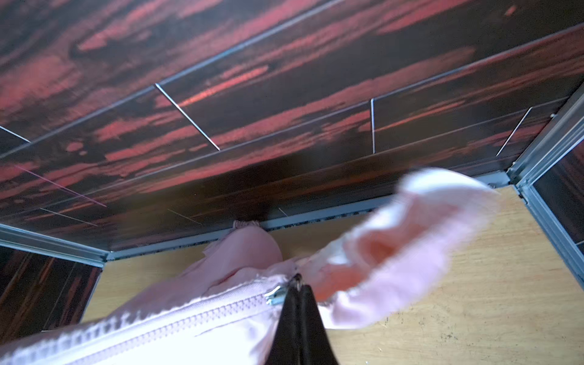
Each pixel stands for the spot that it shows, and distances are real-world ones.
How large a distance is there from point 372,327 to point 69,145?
0.54 meters

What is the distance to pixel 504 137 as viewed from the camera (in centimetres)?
34.2

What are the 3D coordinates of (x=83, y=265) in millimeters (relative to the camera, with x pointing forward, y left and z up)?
(672, 707, -263)

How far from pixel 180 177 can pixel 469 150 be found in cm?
51.5

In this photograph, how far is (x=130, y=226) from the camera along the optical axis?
531 mm

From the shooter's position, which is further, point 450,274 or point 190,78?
point 450,274

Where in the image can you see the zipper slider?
[277, 295]

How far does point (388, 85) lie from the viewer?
24.5cm

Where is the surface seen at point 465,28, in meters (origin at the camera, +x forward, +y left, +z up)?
(0.202, -0.167, 0.142)

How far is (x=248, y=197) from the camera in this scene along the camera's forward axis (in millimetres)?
436

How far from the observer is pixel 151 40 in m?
0.19

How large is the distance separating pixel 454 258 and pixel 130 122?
0.54 meters

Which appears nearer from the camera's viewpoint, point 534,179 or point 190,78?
point 190,78

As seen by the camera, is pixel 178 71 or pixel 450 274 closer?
pixel 178 71

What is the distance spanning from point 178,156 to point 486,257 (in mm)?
537

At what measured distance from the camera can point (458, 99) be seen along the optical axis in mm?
271

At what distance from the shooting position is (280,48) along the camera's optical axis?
202 mm

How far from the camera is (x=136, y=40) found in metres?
0.19
